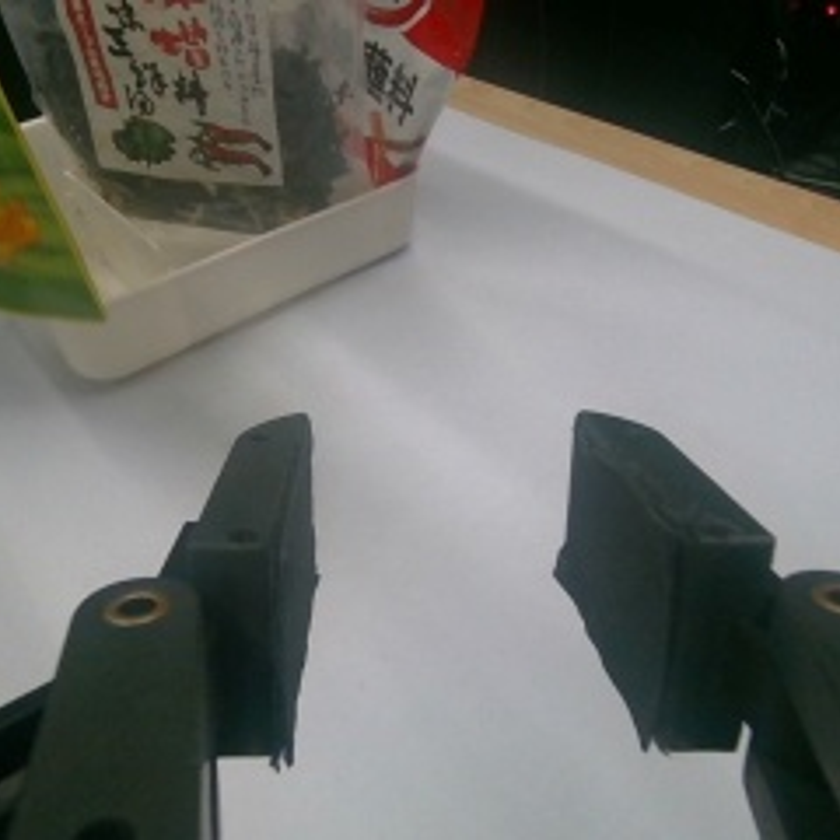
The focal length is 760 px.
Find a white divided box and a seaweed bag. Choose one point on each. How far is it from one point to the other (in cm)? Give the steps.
White divided box: pixel (190, 281), depth ≈ 37.4 cm
Seaweed bag: pixel (194, 96), depth ≈ 36.0 cm
Offset in the image plane ≈ 8.6 cm
Depth offset = 37.4 - 36.0 = 1.4 cm
Straight-line distance = √(offset in the image plane² + depth offset²) = √(8.6² + 1.4²) = 8.7 cm
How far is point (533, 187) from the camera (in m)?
0.512
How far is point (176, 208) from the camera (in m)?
0.425
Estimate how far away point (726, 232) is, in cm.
45.5
